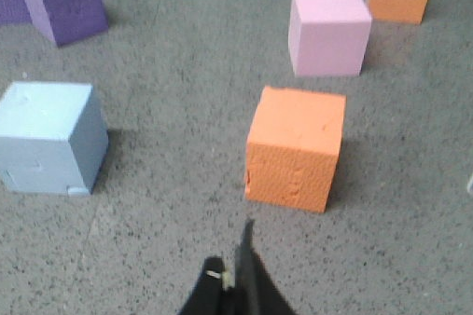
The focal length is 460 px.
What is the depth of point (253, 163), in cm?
30.9
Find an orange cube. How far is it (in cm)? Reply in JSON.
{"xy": [295, 136], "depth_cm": 29.8}
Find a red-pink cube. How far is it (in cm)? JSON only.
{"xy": [330, 18], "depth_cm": 40.3}
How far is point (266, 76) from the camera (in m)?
0.44
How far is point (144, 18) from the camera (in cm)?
52.2
